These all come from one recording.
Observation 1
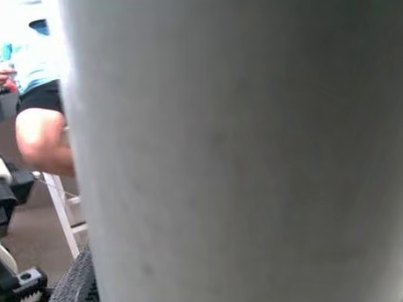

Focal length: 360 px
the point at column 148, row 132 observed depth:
4.6 centimetres.
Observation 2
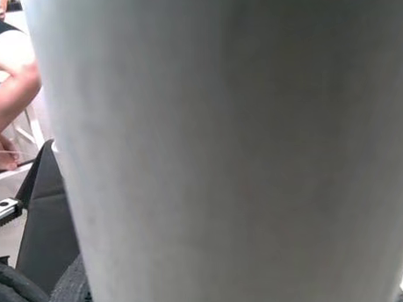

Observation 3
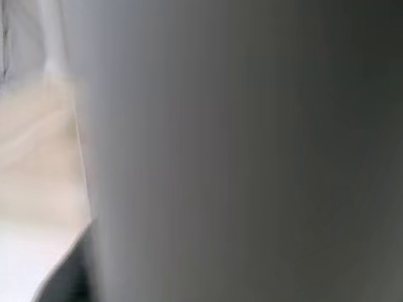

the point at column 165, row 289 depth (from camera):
5.9 centimetres.
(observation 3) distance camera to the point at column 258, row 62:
4.4 centimetres.
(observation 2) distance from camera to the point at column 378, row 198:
5.0 centimetres.
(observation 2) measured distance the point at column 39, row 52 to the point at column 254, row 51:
3.1 centimetres.
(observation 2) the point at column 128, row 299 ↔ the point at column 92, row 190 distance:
2.0 centimetres.
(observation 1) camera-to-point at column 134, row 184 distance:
5.0 centimetres.
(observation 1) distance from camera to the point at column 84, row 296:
6.4 centimetres.
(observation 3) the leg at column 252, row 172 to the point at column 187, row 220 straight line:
1.3 centimetres.
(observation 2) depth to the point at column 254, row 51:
4.2 centimetres.
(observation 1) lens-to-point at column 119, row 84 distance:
4.6 centimetres.
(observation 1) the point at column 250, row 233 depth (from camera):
4.8 centimetres.
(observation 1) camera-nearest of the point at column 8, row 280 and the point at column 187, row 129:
The point at column 187, row 129.
